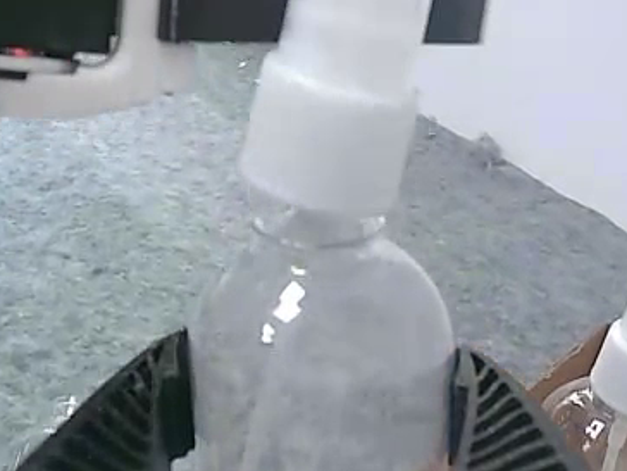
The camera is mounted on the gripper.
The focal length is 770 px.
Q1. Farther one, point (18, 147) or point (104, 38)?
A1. point (18, 147)

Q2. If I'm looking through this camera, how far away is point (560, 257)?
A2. 18.8 inches

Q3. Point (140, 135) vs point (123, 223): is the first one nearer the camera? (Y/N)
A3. N

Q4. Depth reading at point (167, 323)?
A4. 14.0 inches

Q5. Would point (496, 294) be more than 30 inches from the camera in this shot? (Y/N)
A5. N

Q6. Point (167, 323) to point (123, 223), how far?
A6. 3.4 inches

